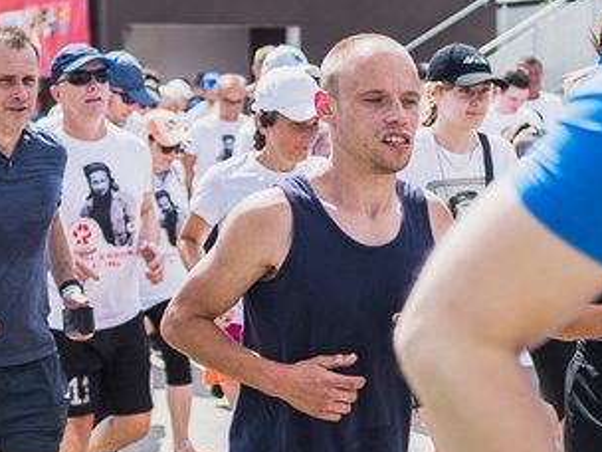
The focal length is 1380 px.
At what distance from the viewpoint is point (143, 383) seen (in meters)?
6.68

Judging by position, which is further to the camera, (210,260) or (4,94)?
(4,94)

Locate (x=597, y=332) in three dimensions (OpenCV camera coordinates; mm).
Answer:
(745, 267, 3568)

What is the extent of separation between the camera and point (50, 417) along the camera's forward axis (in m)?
5.17

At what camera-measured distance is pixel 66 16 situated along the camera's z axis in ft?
64.2

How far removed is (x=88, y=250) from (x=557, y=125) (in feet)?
17.7

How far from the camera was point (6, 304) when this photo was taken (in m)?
5.21

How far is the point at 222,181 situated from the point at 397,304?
9.40 ft

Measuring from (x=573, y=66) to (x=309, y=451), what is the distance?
777 inches

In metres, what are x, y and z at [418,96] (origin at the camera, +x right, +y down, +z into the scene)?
(0.30, -0.33, 3.58)

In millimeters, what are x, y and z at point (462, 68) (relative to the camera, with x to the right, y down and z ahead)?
(699, -686, 6080)

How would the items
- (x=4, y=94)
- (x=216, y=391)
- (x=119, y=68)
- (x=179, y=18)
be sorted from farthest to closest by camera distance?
(x=179, y=18), (x=216, y=391), (x=119, y=68), (x=4, y=94)

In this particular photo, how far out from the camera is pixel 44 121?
7.00 metres

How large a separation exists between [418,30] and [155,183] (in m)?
14.9

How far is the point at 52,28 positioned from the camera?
19.8 metres

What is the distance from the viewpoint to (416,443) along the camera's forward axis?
821cm

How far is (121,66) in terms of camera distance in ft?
24.9

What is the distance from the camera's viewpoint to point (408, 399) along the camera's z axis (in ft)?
12.5

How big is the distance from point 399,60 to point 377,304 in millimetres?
634

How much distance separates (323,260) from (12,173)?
2117 millimetres

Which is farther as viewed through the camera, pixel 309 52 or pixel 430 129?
pixel 309 52

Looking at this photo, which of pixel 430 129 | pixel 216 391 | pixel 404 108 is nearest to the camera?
pixel 404 108
